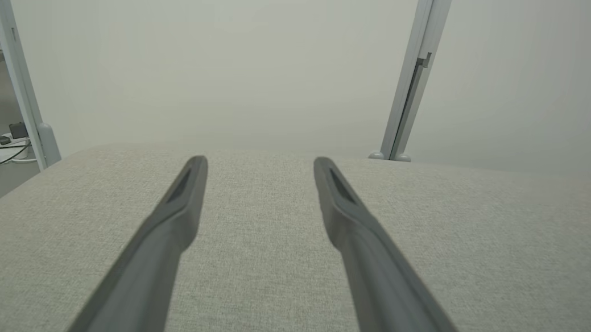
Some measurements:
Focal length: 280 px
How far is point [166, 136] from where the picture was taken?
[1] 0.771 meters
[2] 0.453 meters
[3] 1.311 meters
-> 1
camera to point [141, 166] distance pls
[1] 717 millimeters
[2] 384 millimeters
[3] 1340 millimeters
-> 2
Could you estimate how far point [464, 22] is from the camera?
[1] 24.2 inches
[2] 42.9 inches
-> 1
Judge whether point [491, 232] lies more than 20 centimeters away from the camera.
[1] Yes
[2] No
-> 1
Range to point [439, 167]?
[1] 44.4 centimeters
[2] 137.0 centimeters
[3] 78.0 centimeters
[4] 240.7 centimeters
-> 1
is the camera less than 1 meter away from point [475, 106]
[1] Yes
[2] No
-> 1
